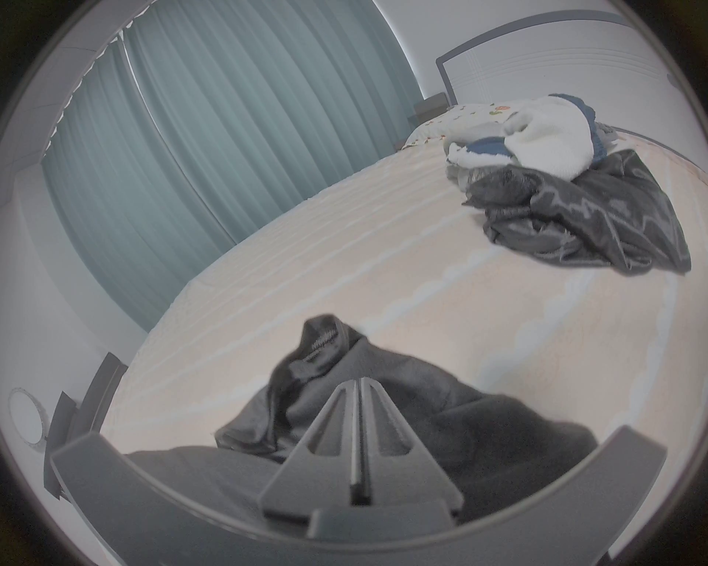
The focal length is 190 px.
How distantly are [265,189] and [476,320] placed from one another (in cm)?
137.9

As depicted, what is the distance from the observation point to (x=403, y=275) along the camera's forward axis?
176 millimetres

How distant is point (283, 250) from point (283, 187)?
38.48 inches

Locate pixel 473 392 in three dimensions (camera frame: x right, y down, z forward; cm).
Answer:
(5.6, 5.1, 7.3)

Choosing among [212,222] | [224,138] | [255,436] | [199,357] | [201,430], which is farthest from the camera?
[212,222]

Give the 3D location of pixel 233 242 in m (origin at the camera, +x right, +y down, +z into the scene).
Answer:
(-0.882, -0.301, 1.260)

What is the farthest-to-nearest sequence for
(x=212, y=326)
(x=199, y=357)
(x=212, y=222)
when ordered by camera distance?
(x=212, y=222) > (x=212, y=326) > (x=199, y=357)

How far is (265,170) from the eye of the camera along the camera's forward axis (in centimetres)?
106.8

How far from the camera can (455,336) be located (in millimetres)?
111

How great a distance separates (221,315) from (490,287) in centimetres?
39.8

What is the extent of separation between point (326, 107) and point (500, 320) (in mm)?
1439

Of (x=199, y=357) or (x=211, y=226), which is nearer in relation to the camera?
(x=199, y=357)

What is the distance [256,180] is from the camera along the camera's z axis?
108.7cm

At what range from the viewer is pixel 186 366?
0.778 feet

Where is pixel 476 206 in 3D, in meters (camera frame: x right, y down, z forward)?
(0.128, -0.079, 0.170)

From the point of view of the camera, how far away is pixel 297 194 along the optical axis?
1196mm

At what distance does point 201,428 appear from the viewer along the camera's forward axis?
0.436 feet

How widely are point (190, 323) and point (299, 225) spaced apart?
15.48 inches

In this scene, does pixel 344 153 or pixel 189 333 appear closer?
pixel 189 333

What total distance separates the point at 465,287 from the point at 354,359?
9.9cm

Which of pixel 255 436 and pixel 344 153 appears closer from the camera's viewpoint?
pixel 255 436

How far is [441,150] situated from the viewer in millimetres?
501

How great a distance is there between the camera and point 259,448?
0.253ft
